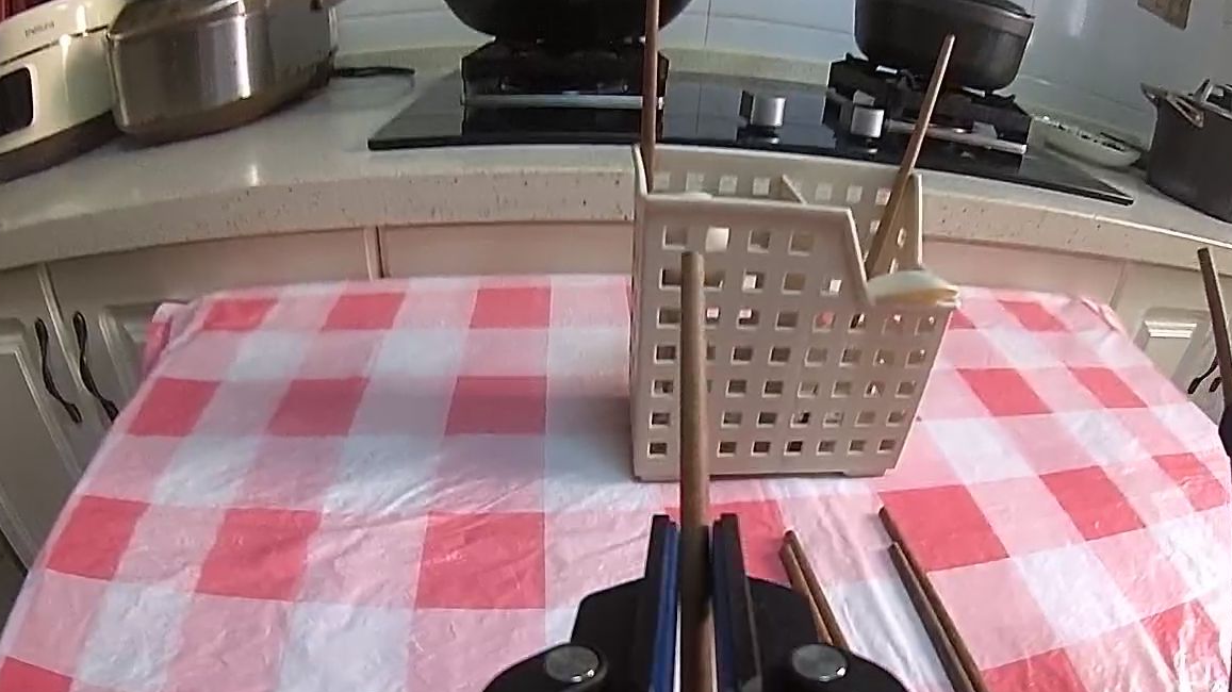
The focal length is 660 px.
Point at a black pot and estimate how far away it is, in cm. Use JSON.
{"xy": [939, 16], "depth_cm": 62.3}
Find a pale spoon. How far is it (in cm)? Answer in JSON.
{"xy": [906, 289], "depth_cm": 26.6}
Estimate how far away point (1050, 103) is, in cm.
109.2
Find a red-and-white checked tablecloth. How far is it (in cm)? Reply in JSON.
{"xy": [327, 505], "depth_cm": 28.3}
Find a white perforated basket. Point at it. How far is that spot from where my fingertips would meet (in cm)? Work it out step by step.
Where the fingertips would meet: pixel (694, 547), depth ~ 13.1 cm
White perforated basket: pixel (761, 357), depth ~ 28.8 cm
Forward = object depth - fingertip depth = 28.8 - 13.1 = 15.7 cm
Right of the fingertips ~ 2.9 cm
Down from the fingertips ~ -4.3 cm
Straight-line distance = sqrt(forward**2 + right**2 + down**2) = sqrt(15.7**2 + 2.9**2 + (-4.3)**2) = 16.5 cm
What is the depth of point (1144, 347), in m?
0.692
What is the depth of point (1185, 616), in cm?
26.1
